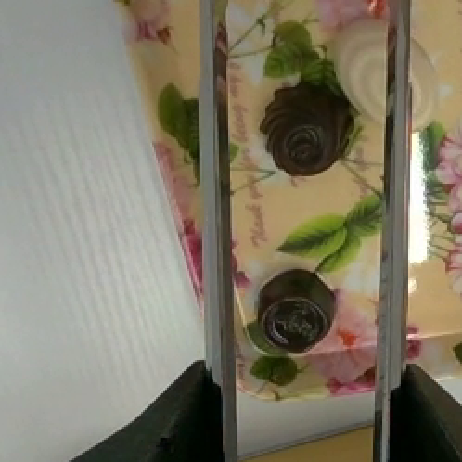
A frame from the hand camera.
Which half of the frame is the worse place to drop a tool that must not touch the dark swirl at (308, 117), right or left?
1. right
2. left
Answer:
1. right
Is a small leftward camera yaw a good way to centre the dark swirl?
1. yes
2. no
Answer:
2. no
